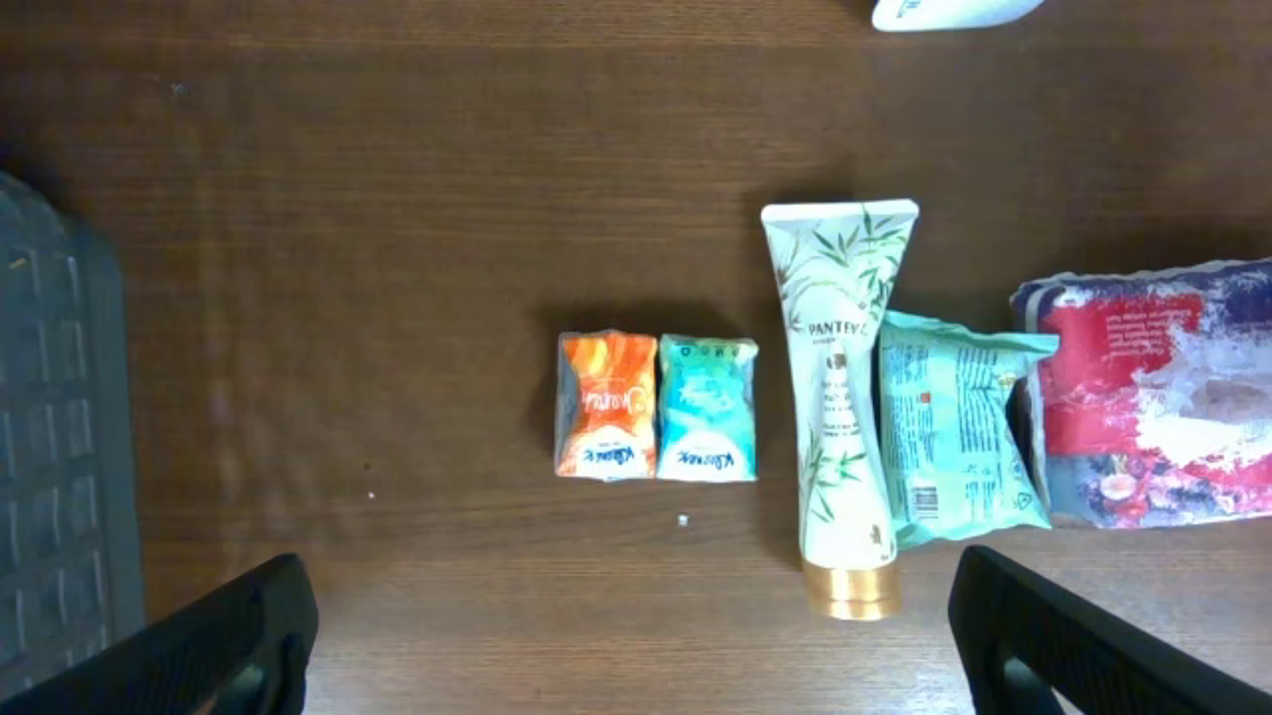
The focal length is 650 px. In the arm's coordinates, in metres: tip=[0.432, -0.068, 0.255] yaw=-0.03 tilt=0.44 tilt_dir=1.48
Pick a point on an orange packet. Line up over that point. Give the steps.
Orange packet: pixel (607, 398)
Going straight down, the gripper lands at: (623, 418)
Offset right in the image ≈ -0.008 m
Offset up in the image ≈ 0.010 m
Image right, in the arm's axes = (cos(yaw), sin(yaw)) = (cos(-0.03), sin(-0.03)) = (1.000, -0.030)
Image up, in the arm's axes = (-sin(yaw), cos(yaw)) = (0.030, 1.000)
Move = offset right × image right + offset up × image up = -0.008 × (1.000, -0.030) + 0.010 × (0.030, 1.000) = (-0.008, 0.010) m
New position = tip + move = (0.432, -0.068) + (-0.008, 0.010) = (0.424, -0.058) m
Length of the move = √((-0.008)² + 0.010²) = 0.013 m
Lined up to begin with (within 0.02 m)? 0.013 < 0.02, so yes
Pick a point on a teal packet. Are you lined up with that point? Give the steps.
Teal packet: pixel (960, 487)
Going straight down, the gripper lands at: (623, 418)
Offset right in the image ≈ 0.174 m
Offset up in the image ≈ -0.034 m
Image right, in the arm's axes = (cos(yaw), sin(yaw)) = (cos(-0.03), sin(-0.03)) = (1.000, -0.030)
Image up, in the arm's axes = (-sin(yaw), cos(yaw)) = (0.030, 1.000)
Move = offset right × image right + offset up × image up = 0.174 × (1.000, -0.030) + (-0.034) × (0.030, 1.000) = (0.173, -0.039) m
New position = tip + move = (0.432, -0.068) + (0.173, -0.039) = (0.605, -0.107) m
Length of the move = √(0.173² + (-0.039)²) = 0.177 m
Lined up (within 0.02 m)? 0.177 ≥ 0.02, so no
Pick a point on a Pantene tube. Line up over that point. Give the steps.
Pantene tube: pixel (837, 241)
Going straight down, the gripper lands at: (623, 418)
Offset right in the image ≈ 0.105 m
Offset up in the image ≈ 0.090 m
Image right, in the arm's axes = (cos(yaw), sin(yaw)) = (cos(-0.03), sin(-0.03)) = (1.000, -0.030)
Image up, in the arm's axes = (-sin(yaw), cos(yaw)) = (0.030, 1.000)
Move = offset right × image right + offset up × image up = 0.105 × (1.000, -0.030) + 0.090 × (0.030, 1.000) = (0.108, 0.087) m
New position = tip + move = (0.432, -0.068) + (0.108, 0.087) = (0.540, 0.019) m
Length of the move = √(0.108² + 0.087²) = 0.139 m
Lined up to begin with (within 0.02 m)? 0.139 ≥ 0.02, so no
